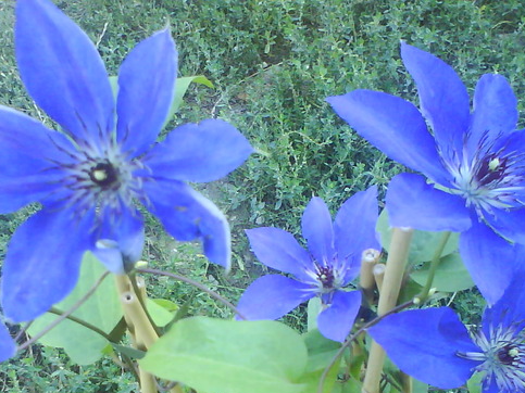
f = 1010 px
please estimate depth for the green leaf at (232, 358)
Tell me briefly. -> Somewhere near 48.1 centimeters.
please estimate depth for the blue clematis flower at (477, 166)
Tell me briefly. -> Somewhere near 54.7 centimeters.
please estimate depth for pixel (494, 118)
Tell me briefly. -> Somewhere near 55.5 centimeters.
